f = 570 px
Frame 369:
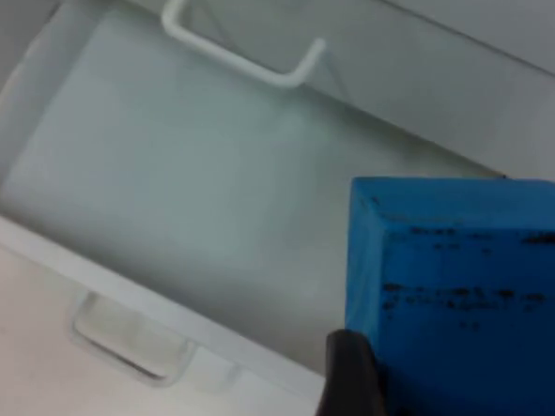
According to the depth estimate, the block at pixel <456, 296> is 100 mm from the camera.
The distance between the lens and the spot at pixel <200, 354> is 328 mm.
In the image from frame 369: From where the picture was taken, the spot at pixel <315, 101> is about 376 mm away.
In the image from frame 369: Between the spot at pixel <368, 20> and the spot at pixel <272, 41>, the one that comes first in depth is the spot at pixel <368, 20>.
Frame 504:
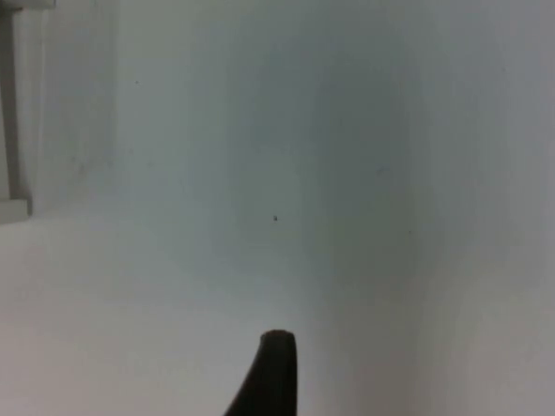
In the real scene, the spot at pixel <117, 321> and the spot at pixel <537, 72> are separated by 268 mm, point to point.
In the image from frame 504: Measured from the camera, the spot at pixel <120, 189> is 323 mm away.
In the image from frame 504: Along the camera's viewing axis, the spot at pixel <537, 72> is 319 mm out.
